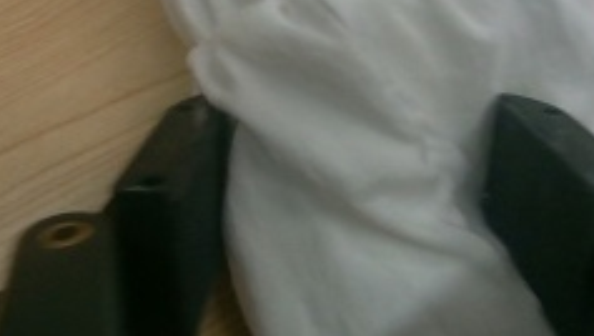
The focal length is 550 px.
The picture puts the spot at pixel (434,277) at a depth of nine centimetres.
In this photo, of the spot at pixel (427,327) and the spot at pixel (106,48), the one closer to the camera is the spot at pixel (427,327).
A string stretched from the spot at pixel (412,304) to the spot at pixel (219,99) would measure five centimetres.
The distance between the lens and the spot at pixel (43,109) is twelve centimetres.
From the viewpoint of this photo, the spot at pixel (412,304) is eight centimetres away.
The spot at pixel (219,99) sits ten centimetres from the camera.
Relative to the camera, the spot at pixel (572,23) sits at a depth of ten centimetres.
